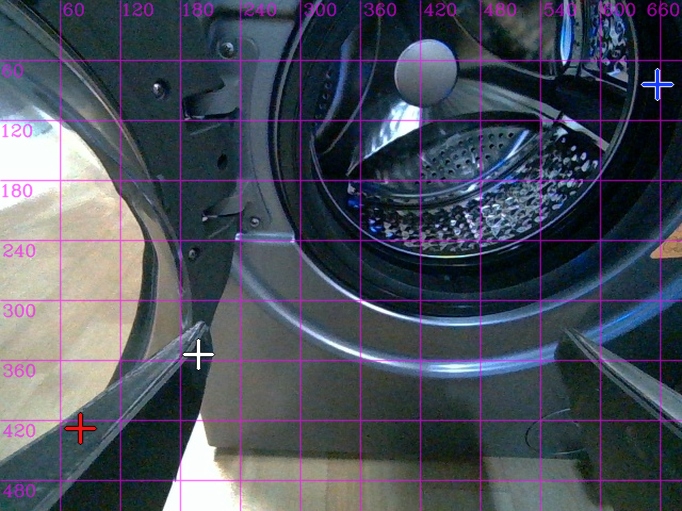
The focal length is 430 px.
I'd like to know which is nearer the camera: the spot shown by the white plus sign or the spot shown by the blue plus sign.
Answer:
The spot shown by the white plus sign sits closer.
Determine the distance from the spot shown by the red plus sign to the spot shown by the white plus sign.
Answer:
Roughly 2.8 cm.
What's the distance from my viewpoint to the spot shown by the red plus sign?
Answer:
The spot shown by the red plus sign sits about 6.6 cm away.
